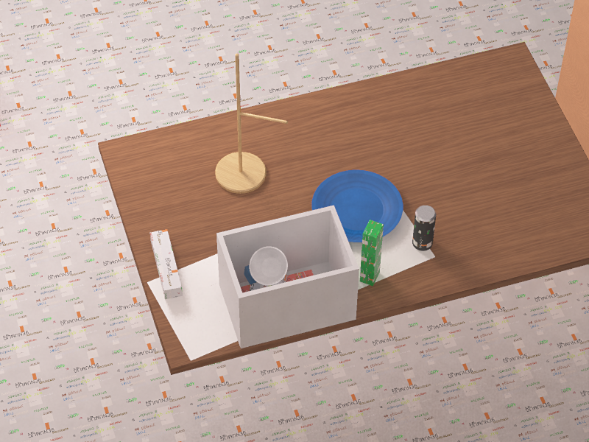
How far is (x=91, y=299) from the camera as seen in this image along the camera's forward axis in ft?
16.975

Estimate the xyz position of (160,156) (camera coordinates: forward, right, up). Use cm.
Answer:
(449.2, -36.2, 17.3)

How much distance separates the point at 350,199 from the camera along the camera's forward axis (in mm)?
4403

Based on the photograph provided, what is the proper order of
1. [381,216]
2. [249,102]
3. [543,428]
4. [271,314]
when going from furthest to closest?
1. [249,102]
2. [543,428]
3. [381,216]
4. [271,314]

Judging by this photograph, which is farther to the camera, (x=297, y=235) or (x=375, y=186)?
(x=375, y=186)

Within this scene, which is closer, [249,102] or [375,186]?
[375,186]

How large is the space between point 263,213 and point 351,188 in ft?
0.810

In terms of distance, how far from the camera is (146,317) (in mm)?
5134

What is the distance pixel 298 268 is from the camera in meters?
4.267

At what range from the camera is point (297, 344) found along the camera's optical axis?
5079 mm

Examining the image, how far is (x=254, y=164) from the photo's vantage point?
445.9 centimetres

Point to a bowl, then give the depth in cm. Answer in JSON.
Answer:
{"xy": [268, 266], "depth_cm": 409.5}

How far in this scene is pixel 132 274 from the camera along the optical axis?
205.98 inches

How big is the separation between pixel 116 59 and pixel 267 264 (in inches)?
74.36

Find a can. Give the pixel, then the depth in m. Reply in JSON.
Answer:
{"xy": [424, 227], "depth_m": 4.223}

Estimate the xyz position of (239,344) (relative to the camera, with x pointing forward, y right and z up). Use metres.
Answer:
(4.126, -0.136, -0.305)

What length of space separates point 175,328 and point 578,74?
167.3 cm

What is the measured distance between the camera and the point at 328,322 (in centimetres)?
415.2

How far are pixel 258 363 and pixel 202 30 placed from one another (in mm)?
1389
